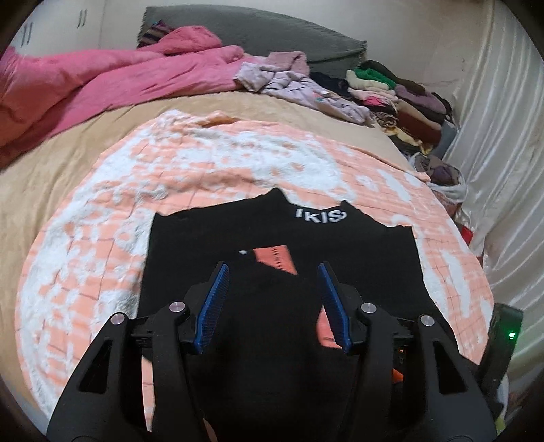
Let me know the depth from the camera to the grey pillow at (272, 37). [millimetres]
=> 1328 millimetres
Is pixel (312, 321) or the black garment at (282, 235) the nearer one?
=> pixel (312, 321)
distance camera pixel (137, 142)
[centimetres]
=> 36 centimetres
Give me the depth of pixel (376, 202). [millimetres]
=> 418 millimetres
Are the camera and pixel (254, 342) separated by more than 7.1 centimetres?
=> yes
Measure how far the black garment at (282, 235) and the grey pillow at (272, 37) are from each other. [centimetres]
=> 191 centimetres
